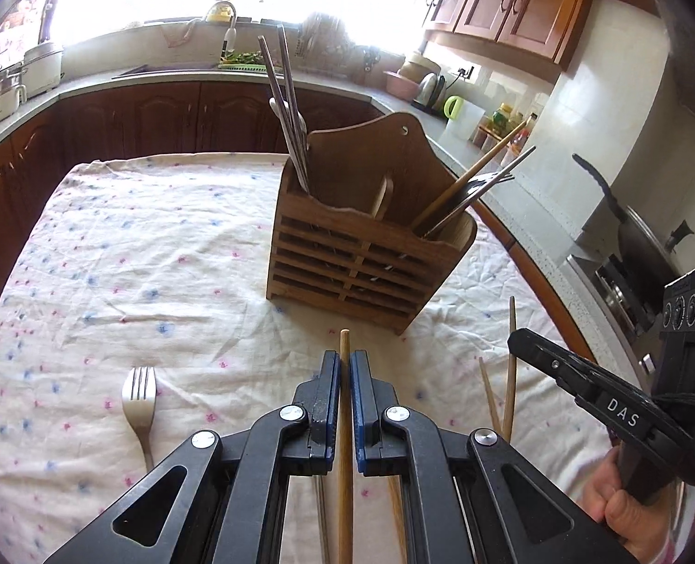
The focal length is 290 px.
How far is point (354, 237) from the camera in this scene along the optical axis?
20.6 centimetres

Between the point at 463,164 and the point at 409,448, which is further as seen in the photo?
the point at 463,164

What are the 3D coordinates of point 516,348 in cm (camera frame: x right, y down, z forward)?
(11.1, 4.3, 16.2)

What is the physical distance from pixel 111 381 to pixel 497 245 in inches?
23.45

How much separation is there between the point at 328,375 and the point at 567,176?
901mm

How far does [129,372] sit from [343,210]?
0.684ft

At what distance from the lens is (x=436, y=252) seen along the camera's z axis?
0.208 m

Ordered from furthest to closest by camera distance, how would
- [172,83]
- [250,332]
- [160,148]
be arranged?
1. [160,148]
2. [172,83]
3. [250,332]

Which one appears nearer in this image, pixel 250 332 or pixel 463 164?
pixel 250 332

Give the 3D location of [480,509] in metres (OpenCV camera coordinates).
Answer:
(0.031, 0.052, 0.045)

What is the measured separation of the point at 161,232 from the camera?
10.72 inches

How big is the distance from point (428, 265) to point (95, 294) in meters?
0.306

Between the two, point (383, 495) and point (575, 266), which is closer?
point (383, 495)

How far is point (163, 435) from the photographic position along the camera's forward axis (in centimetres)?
15.0

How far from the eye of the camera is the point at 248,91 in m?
0.892

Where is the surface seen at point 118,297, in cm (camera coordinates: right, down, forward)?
(-21.3, 1.4, 20.4)

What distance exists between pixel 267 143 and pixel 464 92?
3.509ft

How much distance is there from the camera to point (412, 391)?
242mm

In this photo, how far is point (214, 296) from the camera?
244mm

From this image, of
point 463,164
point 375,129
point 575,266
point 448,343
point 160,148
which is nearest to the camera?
point 375,129

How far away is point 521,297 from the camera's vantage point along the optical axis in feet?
1.319

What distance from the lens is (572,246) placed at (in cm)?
56.3

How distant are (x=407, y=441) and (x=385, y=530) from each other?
0.164 meters
